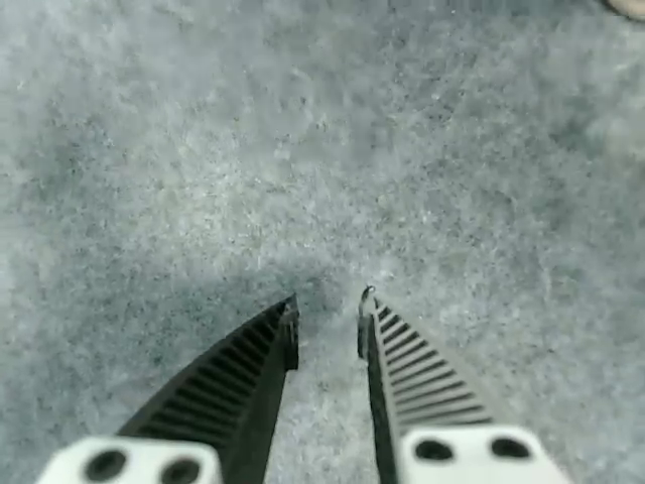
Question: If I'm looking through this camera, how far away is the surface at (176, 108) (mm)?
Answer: 154 millimetres

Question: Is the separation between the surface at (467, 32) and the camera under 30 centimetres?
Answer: yes

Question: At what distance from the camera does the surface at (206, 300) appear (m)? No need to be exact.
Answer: 0.16 metres

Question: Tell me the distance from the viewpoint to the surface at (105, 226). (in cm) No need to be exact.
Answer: 16 centimetres

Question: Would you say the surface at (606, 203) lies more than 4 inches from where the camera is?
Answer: yes

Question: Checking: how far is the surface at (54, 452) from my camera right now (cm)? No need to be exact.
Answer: 17 centimetres

